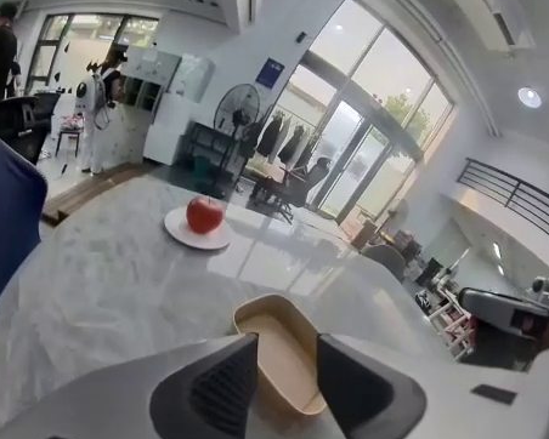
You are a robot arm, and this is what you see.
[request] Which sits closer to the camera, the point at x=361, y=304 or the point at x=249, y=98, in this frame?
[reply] the point at x=361, y=304
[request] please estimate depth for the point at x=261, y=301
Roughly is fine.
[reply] roughly 0.3m
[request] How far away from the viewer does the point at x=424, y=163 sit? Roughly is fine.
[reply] roughly 3.7m
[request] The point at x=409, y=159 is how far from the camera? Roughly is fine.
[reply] roughly 4.0m
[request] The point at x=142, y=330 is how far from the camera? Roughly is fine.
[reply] roughly 0.2m
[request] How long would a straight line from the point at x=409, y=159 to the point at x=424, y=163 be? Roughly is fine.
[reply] roughly 0.4m
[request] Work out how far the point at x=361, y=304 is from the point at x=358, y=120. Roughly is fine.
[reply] roughly 4.1m
